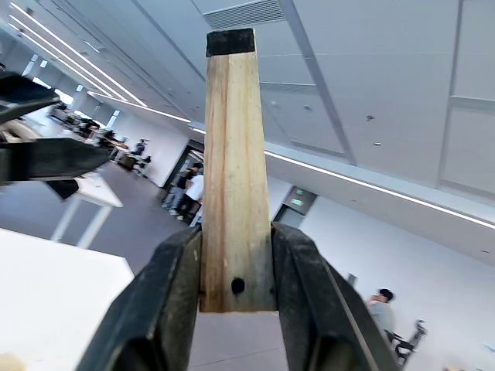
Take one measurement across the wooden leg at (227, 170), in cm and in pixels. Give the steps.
Actual span ≈ 2.7 cm
Edges: (204, 170), (266, 170)
Apparent span = 266 - 204 = 62 px
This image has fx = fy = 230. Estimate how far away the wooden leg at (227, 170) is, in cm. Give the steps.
Depth = focal length · actual span / apparent span = 230 · 2.7 / 62 = 10.0 cm
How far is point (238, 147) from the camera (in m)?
0.10
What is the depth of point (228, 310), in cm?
8.5
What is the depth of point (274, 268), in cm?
8.7
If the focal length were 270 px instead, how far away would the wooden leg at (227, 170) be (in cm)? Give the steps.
Depth = focal length · actual span / apparent span = 270 · 2.7 / 62 = 11.8 cm
